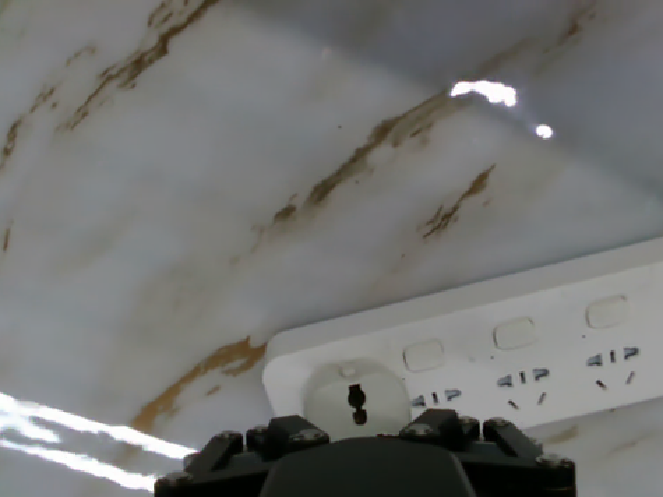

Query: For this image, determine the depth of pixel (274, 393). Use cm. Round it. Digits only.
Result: 30
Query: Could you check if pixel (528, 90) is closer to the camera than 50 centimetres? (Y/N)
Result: Y
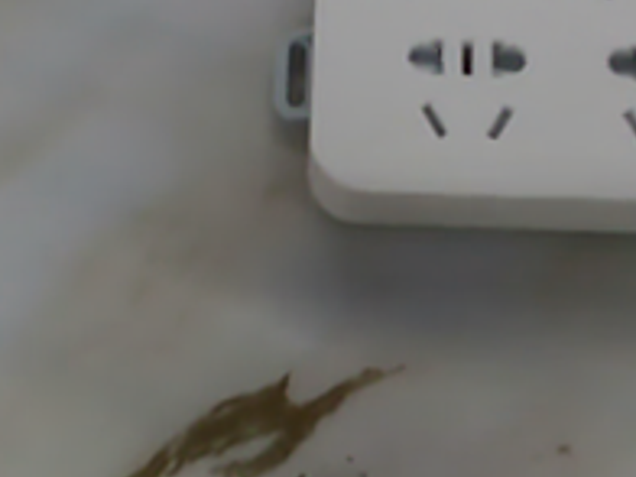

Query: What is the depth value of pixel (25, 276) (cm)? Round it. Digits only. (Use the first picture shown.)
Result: 31
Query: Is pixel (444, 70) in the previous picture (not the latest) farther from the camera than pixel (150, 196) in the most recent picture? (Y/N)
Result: N
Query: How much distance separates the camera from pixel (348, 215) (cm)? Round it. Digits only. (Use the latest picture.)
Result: 31
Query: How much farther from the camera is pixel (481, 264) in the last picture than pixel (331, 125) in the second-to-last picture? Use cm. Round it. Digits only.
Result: 5
